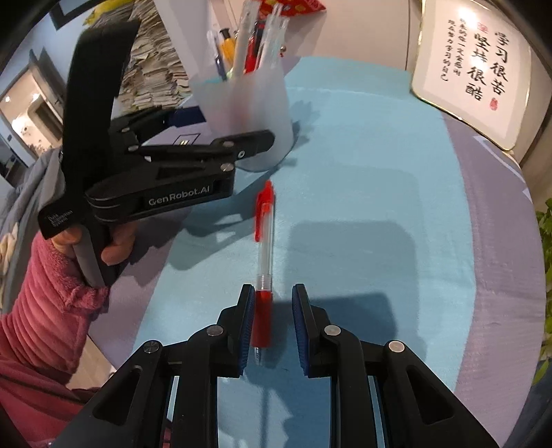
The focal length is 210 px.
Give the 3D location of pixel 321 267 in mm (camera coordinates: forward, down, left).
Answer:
(143, 22, -32)

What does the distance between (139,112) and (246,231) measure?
0.152 meters

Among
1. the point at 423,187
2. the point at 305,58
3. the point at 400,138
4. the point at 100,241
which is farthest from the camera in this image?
the point at 305,58

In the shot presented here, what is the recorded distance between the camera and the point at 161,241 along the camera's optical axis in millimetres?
178

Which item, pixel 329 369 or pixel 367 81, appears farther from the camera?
pixel 367 81

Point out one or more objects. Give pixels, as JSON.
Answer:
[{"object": "fuzzy pink sleeve", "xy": [52, 310]}]

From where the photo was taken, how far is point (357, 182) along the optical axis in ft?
0.555

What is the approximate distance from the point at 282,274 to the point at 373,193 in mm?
100

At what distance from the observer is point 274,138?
0.508 feet

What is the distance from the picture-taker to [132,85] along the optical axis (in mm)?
842

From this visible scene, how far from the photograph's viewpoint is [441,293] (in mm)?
114

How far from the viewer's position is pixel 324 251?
5.80 inches

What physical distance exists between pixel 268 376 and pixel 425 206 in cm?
17.8

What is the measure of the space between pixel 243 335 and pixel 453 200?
20.2 centimetres

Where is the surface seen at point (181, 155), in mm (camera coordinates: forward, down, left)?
(111, -47, 55)

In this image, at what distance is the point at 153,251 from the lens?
0.574 feet

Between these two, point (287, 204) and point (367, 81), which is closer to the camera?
point (287, 204)

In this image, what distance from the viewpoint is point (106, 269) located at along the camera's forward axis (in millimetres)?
145
